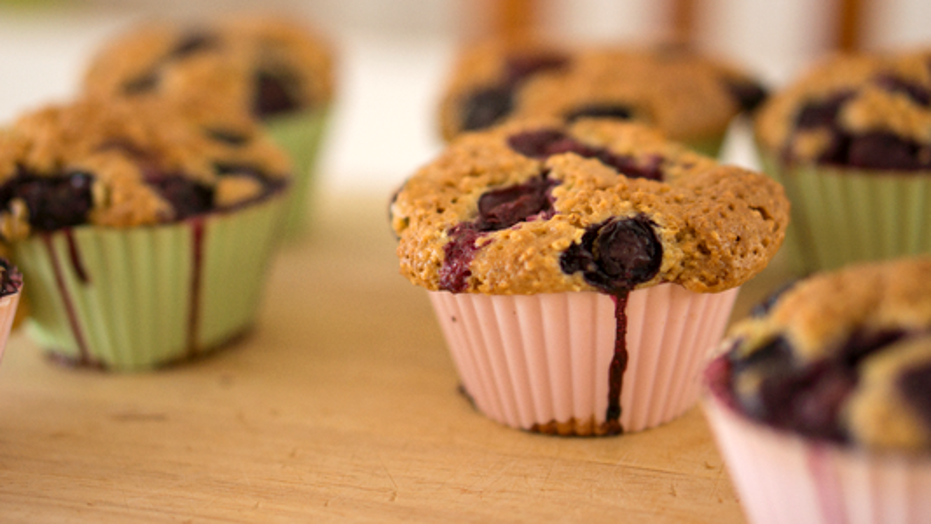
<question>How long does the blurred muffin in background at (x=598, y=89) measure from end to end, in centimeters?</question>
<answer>9.4 centimeters</answer>
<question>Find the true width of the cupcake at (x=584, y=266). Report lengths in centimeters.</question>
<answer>7.6 centimeters</answer>
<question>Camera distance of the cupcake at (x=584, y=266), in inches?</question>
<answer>11.0 inches</answer>
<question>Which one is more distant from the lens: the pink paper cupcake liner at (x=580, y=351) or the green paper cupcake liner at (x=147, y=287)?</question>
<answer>The green paper cupcake liner</answer>
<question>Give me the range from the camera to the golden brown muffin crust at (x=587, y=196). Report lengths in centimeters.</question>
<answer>29.1 centimeters</answer>
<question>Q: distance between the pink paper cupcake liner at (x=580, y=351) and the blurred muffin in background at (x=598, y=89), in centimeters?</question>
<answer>12.8 centimeters</answer>
